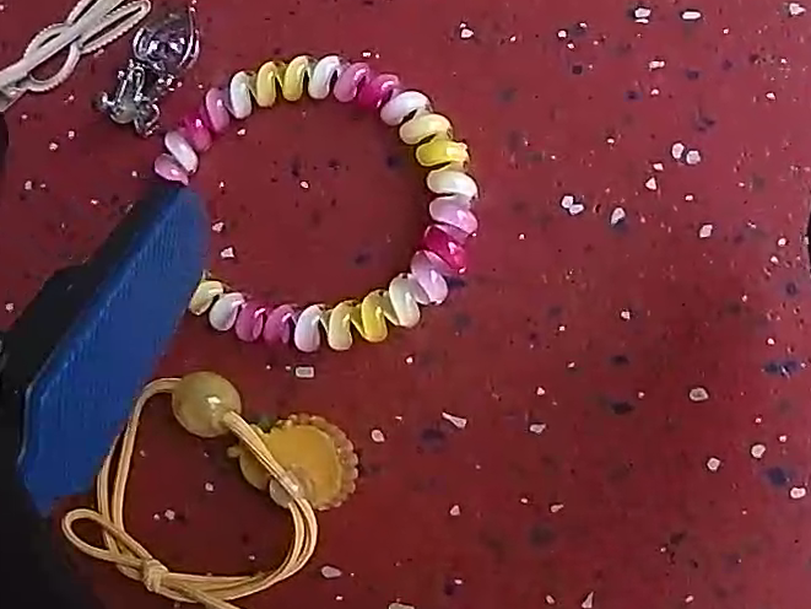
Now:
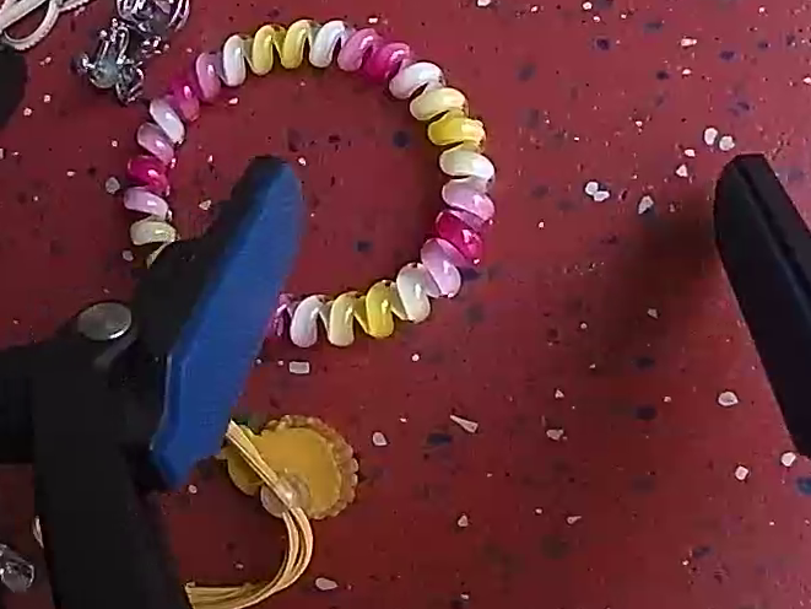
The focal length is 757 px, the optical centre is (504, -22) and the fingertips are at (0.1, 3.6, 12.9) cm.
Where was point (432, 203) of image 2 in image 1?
[420, 219]
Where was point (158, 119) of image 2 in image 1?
[173, 150]
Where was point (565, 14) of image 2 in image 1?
[542, 42]
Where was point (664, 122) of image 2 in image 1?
[634, 139]
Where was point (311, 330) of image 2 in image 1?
[313, 336]
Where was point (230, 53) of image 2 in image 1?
[236, 88]
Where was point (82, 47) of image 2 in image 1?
[102, 86]
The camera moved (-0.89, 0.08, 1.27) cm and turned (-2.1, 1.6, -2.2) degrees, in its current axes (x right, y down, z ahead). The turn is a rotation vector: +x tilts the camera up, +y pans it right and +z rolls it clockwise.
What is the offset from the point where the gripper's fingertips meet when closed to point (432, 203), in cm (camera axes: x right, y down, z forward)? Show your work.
Same point in image 1: (420, 219)
Lens distortion: small
Without the rotation = (420, 219) rotated by (2.1, -1.6, 2.2) degrees = (391, 186)
Shift in x = 391 - 432 = -41 px
Pixels from centre = 391 - 504 = -113 px
Depth = (focal length * move right - pixels from centre * move ahead) / shift = (757 * (-0.89) - (-113) * 1.27) / (-41) = (-673.73 - (-143.51)) / (-41) = -530.22 / (-41) = 12.9 cm
Right of the camera: about -1.3 cm
Down from the camera: about 4.0 cm
From the fingertips = (right, down, depth) - fingertips = (-1.3, 4.0, 12.9) - (0.1, 3.6, 12.9) = (-1.4, 0.4, 0.0) cm
Between the fingers? yes
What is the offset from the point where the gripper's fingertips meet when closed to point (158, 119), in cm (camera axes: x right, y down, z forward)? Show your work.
Same point in image 1: (173, 150)
Lens distortion: too large to triangulate
Depth by eye: about 13.8 cm
Right of the camera: about -6.9 cm
Down from the camera: about 2.8 cm
From the fingertips = (right, down, depth) - fingertips = (-6.9, 2.8, 13.8) - (0.1, 3.6, 12.9) = (-7.0, -0.8, 0.9) cm
Between the fingers? no
